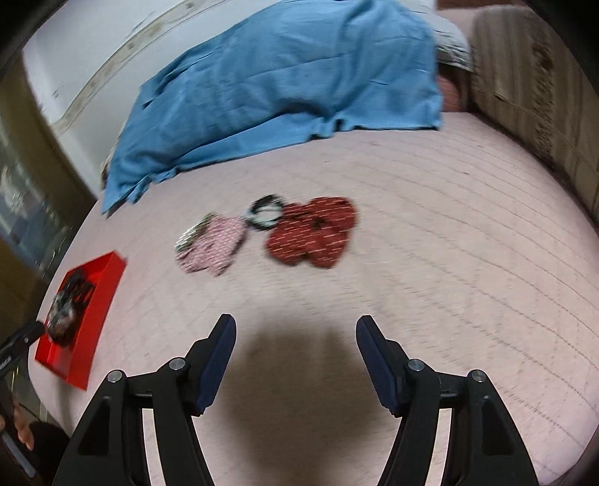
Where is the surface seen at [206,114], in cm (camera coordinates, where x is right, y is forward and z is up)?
(-20.6, 42.7, 33.2)

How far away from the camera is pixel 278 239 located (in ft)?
0.736

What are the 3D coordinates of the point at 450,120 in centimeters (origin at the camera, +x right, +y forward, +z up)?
(34.6, 35.7, 30.7)

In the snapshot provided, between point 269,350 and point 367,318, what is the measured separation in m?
0.104

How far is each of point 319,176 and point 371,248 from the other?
0.152 m

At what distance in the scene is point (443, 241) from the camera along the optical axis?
7.58 inches

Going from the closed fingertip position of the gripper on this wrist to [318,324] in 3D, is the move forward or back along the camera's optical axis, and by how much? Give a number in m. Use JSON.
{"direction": "forward", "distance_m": 0.053}

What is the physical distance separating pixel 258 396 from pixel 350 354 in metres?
0.078

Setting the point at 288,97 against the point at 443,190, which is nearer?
the point at 443,190

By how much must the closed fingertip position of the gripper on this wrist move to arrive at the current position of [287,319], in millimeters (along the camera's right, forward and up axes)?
(-8, 63, -17)

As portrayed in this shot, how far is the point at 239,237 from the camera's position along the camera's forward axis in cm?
25.2

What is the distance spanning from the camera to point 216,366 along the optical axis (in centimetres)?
8.1

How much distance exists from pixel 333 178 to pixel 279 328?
216mm

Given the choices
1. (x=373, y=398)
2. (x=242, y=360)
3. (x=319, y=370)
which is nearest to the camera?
(x=373, y=398)

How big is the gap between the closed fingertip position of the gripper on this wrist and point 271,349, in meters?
0.066

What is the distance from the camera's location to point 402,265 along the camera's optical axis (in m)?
0.193

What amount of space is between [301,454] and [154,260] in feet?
1.045

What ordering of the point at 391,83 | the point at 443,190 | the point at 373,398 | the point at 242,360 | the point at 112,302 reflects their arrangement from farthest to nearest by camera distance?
the point at 391,83, the point at 112,302, the point at 443,190, the point at 242,360, the point at 373,398

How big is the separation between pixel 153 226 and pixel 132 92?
80.1cm

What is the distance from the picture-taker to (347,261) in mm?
214

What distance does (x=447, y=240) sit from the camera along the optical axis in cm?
19.1

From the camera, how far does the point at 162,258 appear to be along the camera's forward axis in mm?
301

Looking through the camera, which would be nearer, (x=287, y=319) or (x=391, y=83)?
(x=287, y=319)

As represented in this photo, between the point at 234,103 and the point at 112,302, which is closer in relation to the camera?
the point at 112,302

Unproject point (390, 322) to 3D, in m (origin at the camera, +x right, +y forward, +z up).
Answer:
(0.074, 0.165, -0.051)

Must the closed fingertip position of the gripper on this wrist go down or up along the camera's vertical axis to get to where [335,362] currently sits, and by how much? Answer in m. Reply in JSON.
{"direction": "down", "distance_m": 0.042}

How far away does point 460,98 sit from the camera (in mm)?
379
